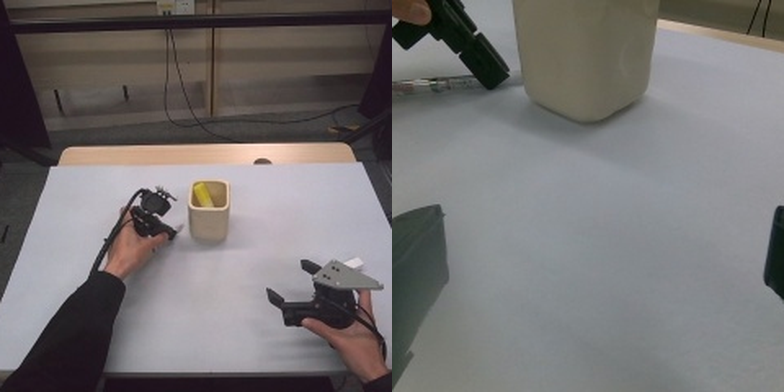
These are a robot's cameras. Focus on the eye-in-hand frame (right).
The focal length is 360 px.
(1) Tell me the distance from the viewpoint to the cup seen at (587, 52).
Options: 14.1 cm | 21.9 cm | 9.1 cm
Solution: 21.9 cm
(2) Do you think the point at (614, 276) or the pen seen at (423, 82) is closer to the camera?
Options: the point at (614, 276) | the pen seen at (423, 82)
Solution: the point at (614, 276)
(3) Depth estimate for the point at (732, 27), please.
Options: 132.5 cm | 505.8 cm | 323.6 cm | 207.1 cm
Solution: 132.5 cm
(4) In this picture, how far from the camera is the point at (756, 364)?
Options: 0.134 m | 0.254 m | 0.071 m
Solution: 0.134 m
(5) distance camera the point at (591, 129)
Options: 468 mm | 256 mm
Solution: 256 mm
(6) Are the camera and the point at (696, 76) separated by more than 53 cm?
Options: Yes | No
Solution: No
